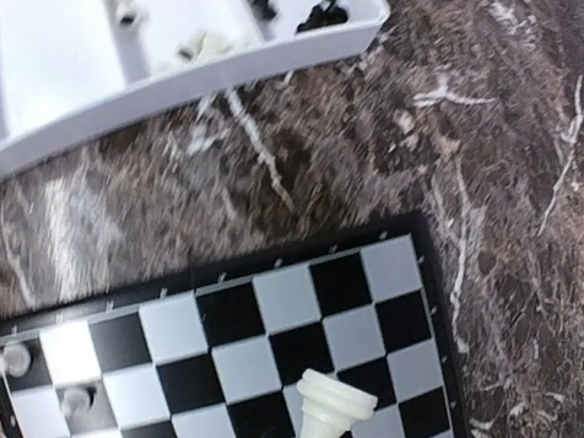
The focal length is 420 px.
The picture puts the spot at (91,269) at a depth of 0.228m.
The distance between the lens and the spot at (352,113) is 0.267m.
Measured from the camera, the spot at (259,380) is 0.218m away.
The 3D distance between the spot at (91,269) and the spot at (352,113) comes to 0.190m.
Along the optical axis, the spot at (360,15) lies beyond the spot at (281,290) by 0.035m.
The estimated depth of the spot at (196,220) from the camera is 0.242m.
